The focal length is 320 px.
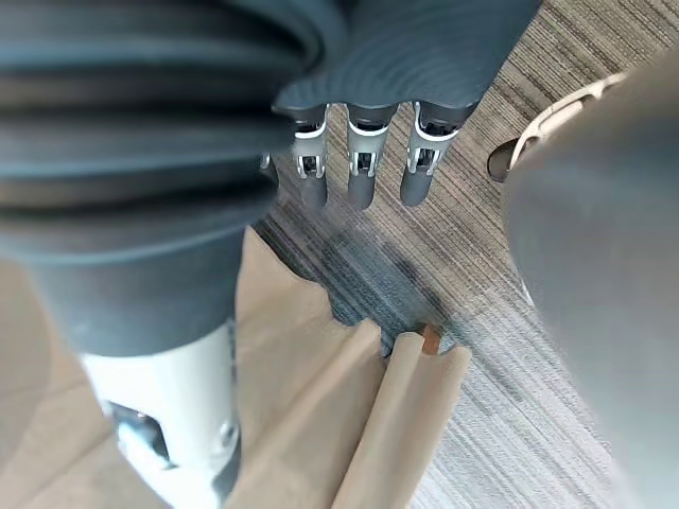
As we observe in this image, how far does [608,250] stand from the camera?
0.11 metres

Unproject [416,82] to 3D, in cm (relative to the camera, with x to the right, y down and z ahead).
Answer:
(2.1, -4.5, 7.7)

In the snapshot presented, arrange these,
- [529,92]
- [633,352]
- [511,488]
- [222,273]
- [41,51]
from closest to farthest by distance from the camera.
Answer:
[41,51] < [222,273] < [633,352] < [529,92] < [511,488]

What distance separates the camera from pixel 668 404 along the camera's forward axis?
9.0 centimetres

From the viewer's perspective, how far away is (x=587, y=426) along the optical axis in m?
0.58

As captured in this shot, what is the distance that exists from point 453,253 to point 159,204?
0.58 m

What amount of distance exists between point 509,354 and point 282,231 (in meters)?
0.49

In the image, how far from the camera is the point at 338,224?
62.2cm

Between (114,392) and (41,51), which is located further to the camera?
(114,392)

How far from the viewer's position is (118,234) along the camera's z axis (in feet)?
0.16

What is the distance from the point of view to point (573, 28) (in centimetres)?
46.7

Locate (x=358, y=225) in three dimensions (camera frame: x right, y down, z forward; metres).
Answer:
(0.052, -0.080, 0.611)

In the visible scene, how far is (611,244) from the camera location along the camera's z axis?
111mm

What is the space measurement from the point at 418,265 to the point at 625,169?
0.49m

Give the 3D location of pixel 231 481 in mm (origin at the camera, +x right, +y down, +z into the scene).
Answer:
(-25, 54, 81)

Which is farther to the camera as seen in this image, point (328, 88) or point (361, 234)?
point (361, 234)

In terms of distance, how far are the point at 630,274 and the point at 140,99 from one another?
0.14 m

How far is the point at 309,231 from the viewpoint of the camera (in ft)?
2.11

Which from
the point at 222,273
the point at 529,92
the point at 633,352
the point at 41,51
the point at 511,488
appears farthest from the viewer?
the point at 511,488

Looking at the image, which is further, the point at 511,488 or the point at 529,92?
the point at 511,488

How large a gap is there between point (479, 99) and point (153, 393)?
10.7cm

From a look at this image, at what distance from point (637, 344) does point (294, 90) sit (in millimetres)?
125

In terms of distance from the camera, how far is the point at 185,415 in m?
0.07
